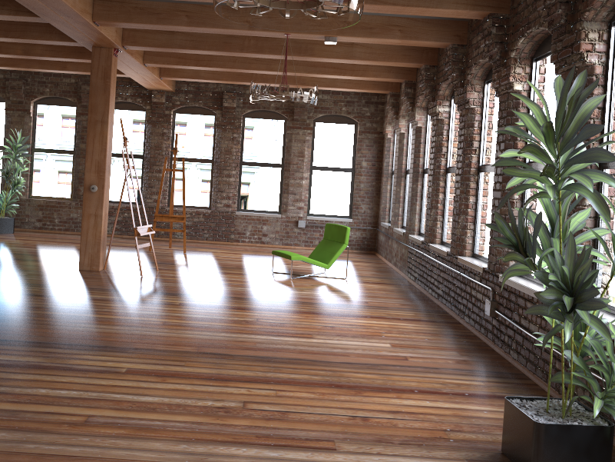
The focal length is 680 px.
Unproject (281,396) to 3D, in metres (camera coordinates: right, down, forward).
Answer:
(-0.18, 1.10, 4.61)

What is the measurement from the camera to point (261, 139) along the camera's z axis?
14.2 m

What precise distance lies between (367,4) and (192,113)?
8352mm

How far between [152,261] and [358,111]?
5.71 m

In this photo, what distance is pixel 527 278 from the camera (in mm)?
6163

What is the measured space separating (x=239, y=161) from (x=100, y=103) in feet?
17.3

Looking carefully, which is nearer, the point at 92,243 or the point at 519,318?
the point at 519,318

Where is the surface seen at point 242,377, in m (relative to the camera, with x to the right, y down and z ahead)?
(-0.47, 1.05, 4.95)

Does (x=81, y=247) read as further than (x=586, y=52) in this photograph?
Yes

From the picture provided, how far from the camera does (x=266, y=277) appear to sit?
9851 mm

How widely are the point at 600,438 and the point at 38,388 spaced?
3304 millimetres

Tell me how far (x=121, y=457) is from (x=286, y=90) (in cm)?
488

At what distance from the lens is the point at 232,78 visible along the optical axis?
1206 cm

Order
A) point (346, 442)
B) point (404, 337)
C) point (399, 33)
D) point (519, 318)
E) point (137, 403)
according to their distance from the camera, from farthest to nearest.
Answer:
point (399, 33) > point (404, 337) > point (519, 318) > point (137, 403) > point (346, 442)

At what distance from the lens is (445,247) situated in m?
8.88

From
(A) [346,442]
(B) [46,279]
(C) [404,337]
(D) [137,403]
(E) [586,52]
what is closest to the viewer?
(A) [346,442]

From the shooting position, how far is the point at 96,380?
461 cm

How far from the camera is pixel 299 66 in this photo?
35.0 feet

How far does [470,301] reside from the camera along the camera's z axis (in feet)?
24.2

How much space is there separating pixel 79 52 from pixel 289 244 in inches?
231

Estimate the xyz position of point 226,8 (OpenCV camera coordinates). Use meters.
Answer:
(-0.45, -1.24, 3.72)

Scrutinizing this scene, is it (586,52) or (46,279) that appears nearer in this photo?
(586,52)

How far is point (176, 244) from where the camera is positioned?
43.8ft
